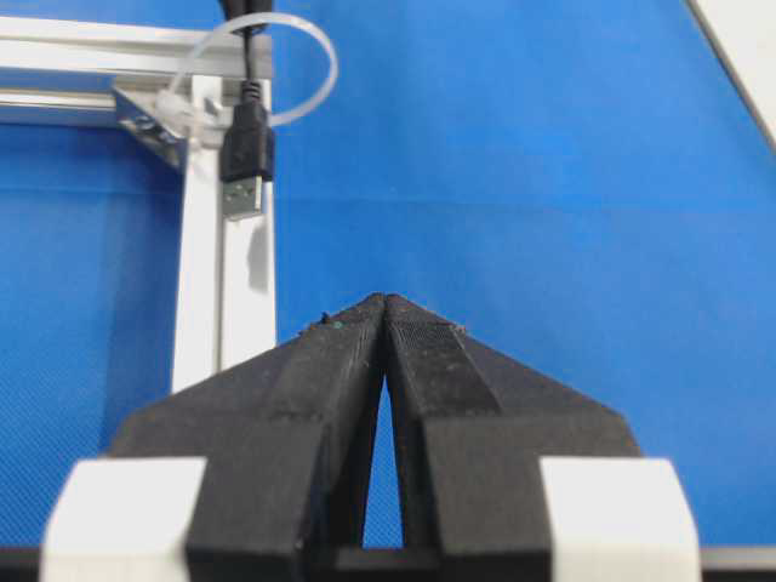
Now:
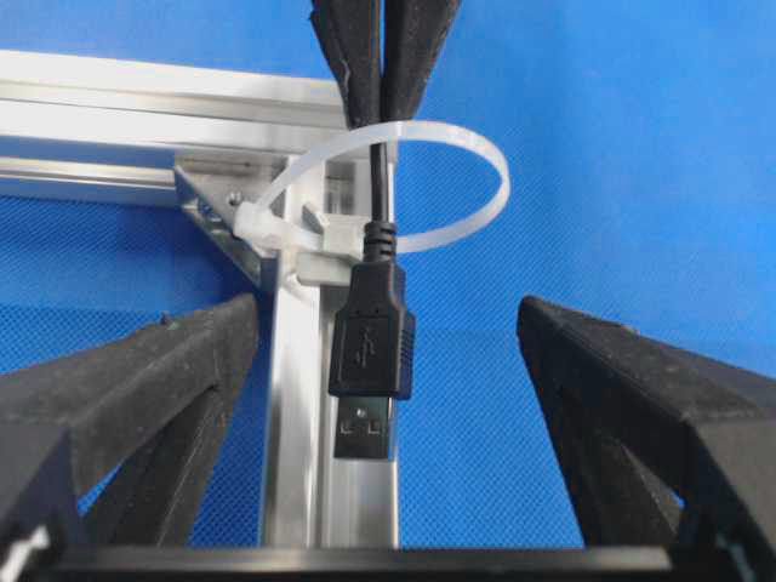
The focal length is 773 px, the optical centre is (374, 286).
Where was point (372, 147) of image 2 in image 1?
[244, 32]
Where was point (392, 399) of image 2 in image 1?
[259, 177]
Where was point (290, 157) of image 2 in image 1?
[195, 76]
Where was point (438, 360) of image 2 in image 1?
[311, 217]
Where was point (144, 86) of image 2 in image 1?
[89, 37]
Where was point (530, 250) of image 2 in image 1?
[379, 151]
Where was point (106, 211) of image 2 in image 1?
[62, 131]
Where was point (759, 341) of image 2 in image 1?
[550, 204]
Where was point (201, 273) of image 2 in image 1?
[135, 167]
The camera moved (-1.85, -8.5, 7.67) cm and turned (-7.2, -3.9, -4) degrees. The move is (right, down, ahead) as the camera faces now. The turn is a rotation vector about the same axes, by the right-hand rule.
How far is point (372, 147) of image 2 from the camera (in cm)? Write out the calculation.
In image 1: (244, 32)
Lens distortion: small
Without the rotation = (244, 32) rotated by (7.2, 3.9, 4) degrees = (315, -85)
Shift in y = -85 - 147 = -232 px
Pixels from centre = -85 - 286 = -371 px
Depth = (focal length × move down - pixels from centre × move ahead) / shift = (773 × (-8.5) - (-371) × 7.67) / (-232) = (-6570.5 - (-2845.57)) / (-232) = -3724.93 / (-232) = 16.1 cm
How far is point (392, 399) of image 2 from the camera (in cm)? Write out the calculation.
In image 1: (259, 177)
Lens distortion: small
Without the rotation = (259, 177) rotated by (7.2, 3.9, 4) degrees = (321, 71)
Shift in y = 71 - 399 = -328 px
Pixels from centre = 71 - 286 = -215 px
Depth = (focal length × move down - pixels from centre × move ahead) / shift = (773 × (-8.5) - (-215) × 7.67) / (-328) = (-6570.5 - (-1649.05)) / (-328) = -4921.45 / (-328) = 15.0 cm
